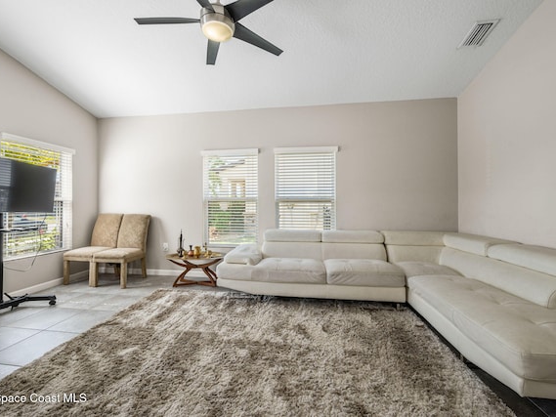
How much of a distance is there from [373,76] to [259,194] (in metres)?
2.34

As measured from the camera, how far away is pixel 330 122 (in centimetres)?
394

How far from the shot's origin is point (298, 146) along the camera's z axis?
3.96 meters

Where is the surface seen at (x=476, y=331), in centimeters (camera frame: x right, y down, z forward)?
(128, 80, 163)

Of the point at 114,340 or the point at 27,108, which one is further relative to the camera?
the point at 27,108

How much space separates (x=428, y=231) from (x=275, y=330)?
267cm

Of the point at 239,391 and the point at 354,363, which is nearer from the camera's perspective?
the point at 239,391

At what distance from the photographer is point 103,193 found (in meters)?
4.28

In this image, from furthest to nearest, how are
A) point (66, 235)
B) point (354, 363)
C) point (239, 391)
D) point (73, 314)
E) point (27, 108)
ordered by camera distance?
point (66, 235), point (27, 108), point (73, 314), point (354, 363), point (239, 391)

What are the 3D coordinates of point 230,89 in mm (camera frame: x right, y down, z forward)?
(-721, -1773, 3566)

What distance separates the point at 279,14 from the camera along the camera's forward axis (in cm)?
246

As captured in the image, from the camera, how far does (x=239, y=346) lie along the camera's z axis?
2.03 meters

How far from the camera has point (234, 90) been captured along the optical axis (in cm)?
359

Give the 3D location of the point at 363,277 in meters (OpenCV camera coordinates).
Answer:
(0.96, 0.79, 2.80)

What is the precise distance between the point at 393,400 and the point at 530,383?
694mm

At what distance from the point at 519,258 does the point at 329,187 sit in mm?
2289

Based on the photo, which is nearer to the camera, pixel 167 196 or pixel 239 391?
pixel 239 391

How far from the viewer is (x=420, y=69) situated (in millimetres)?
3204

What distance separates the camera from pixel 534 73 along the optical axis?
8.14 ft

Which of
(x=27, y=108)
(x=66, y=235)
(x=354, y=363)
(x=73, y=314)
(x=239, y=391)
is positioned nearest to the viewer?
(x=239, y=391)

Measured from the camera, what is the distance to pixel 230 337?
2.17m

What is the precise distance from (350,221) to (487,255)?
1.67 m

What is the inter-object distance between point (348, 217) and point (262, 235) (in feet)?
4.69
